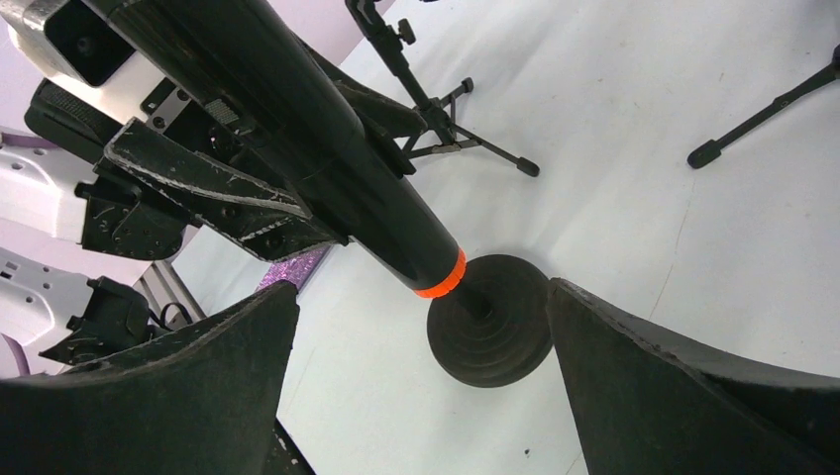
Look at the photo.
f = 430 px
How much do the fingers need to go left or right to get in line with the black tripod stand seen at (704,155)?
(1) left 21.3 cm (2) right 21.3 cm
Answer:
(2)
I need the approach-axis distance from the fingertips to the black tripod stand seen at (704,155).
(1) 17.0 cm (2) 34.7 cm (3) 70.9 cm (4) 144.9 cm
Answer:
(1)
